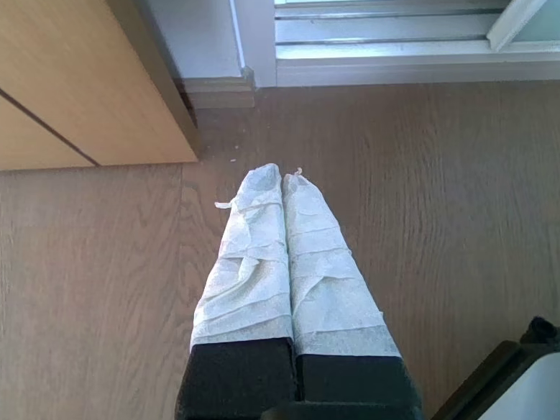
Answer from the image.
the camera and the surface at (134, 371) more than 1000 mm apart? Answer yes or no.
no

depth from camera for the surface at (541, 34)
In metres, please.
About 0.652 m from the camera.

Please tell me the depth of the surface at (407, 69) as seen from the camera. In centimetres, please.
Depth: 71.0 cm.

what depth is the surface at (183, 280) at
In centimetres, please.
Its depth is about 67.4 cm.

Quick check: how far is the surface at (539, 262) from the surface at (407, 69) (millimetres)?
I get 332 mm.

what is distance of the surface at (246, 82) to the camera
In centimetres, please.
I'd estimate 67.7 cm.

